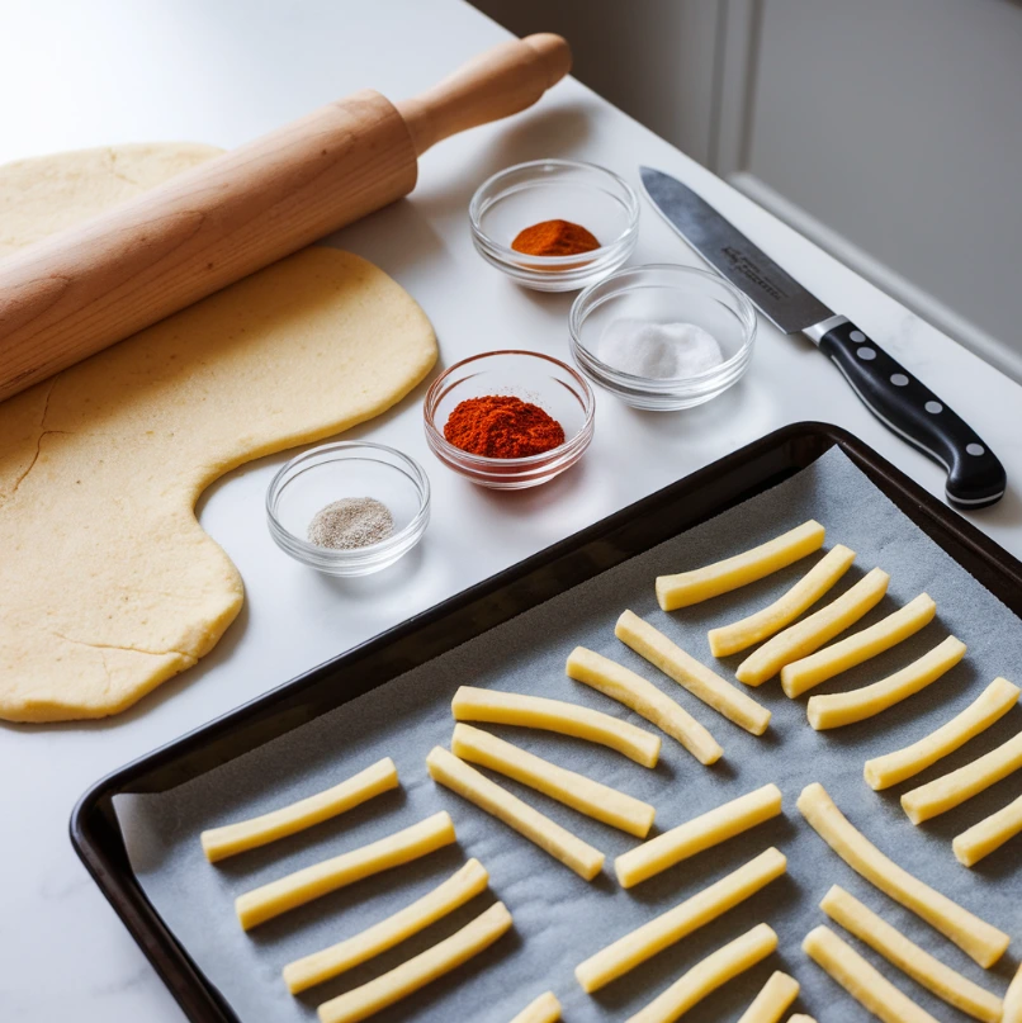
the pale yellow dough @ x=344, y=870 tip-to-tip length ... 9.0 centimeters.
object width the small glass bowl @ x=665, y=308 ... 9.3 centimeters.
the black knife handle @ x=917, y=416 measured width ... 2.4 centimeters.
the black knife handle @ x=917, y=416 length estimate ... 11.0 centimeters.
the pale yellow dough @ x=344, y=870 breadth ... 1.0 centimeters.
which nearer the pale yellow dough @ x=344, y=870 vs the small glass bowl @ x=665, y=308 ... The pale yellow dough.
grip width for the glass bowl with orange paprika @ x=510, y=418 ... 7.8 centimeters.
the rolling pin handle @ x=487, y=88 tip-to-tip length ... 10.0 centimeters.
